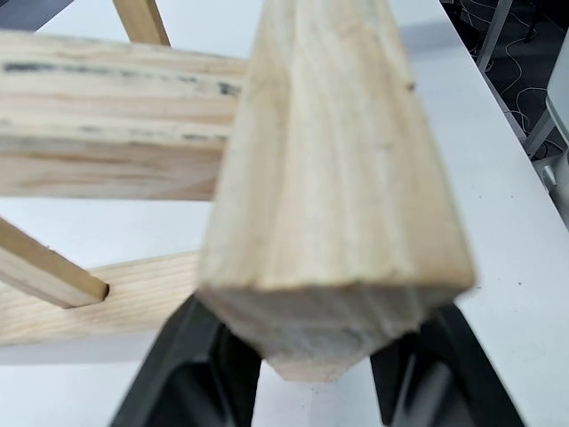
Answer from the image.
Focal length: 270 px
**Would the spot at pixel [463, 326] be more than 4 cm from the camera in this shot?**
Yes

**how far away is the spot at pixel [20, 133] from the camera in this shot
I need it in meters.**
That's 0.056 m.

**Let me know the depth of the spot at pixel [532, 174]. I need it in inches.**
Around 8.0 in.

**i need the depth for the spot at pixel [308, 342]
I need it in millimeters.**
64 mm, roughly.

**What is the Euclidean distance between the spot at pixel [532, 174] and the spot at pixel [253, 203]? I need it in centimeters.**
~24.8 cm

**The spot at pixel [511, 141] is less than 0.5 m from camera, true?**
Yes

